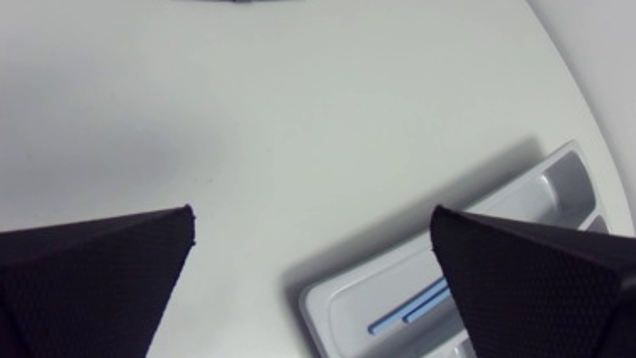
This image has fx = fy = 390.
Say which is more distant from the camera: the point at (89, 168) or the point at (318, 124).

That's the point at (318, 124).

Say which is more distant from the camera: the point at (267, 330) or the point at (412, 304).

That's the point at (412, 304).

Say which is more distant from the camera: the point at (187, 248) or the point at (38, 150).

That's the point at (38, 150).

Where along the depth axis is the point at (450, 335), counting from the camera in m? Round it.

Maybe 0.27m.

